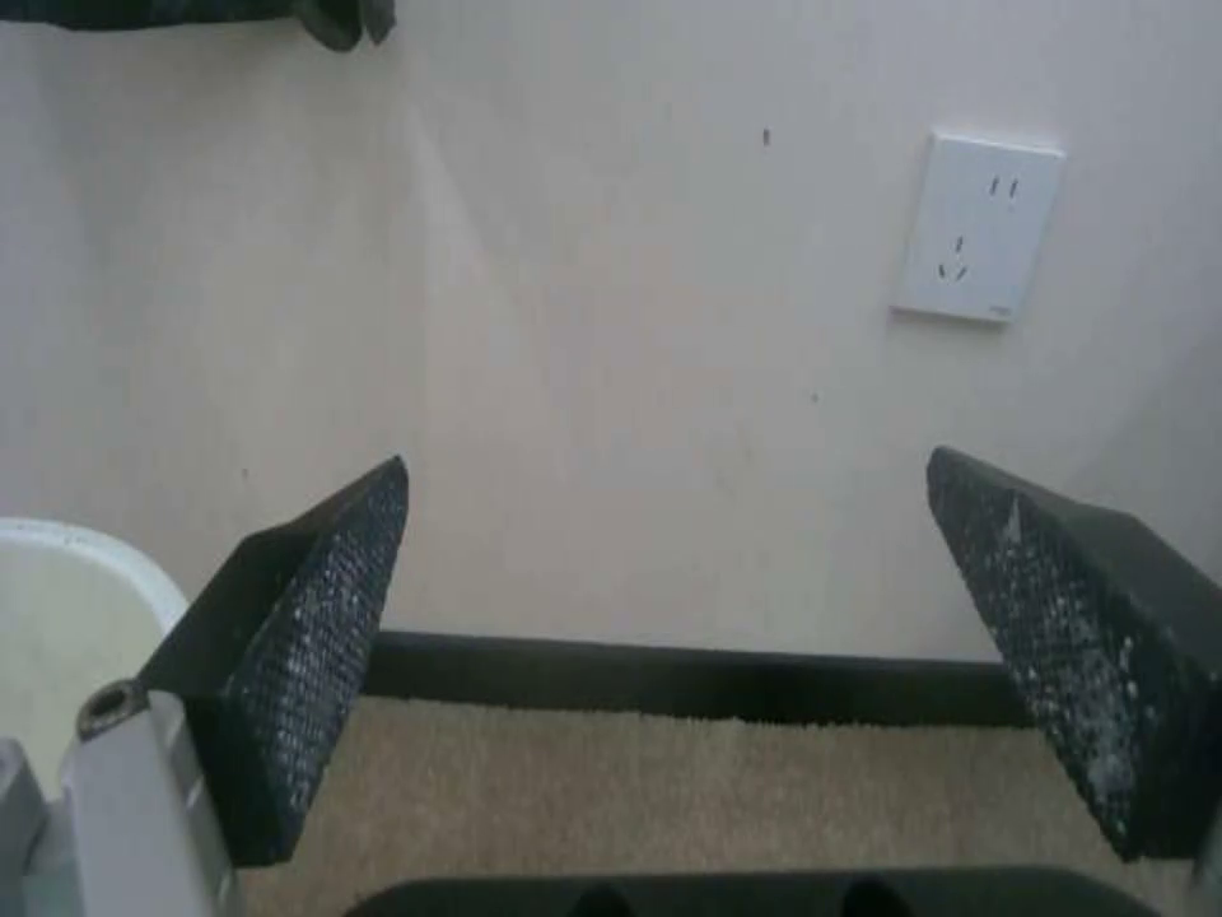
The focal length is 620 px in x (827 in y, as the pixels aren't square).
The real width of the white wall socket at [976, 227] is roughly 8.8 cm.
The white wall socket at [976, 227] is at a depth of 40.7 cm.
